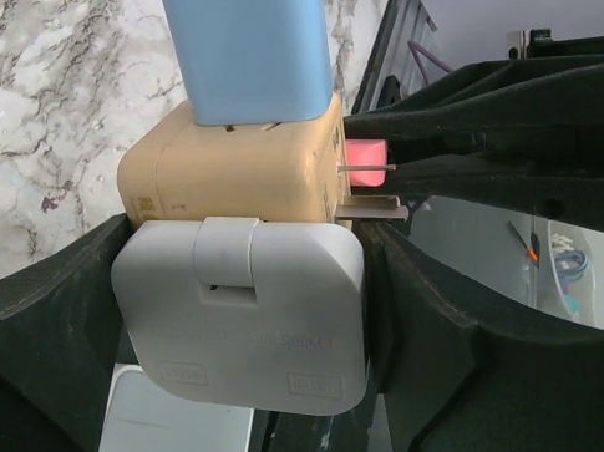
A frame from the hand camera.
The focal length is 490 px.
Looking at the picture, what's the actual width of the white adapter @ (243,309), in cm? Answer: 6.3cm.
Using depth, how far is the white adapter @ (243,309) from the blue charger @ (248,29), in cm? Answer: 7.1cm.
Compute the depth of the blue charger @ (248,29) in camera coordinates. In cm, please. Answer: 12.6cm.
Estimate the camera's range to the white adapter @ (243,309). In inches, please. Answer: 4.7in.
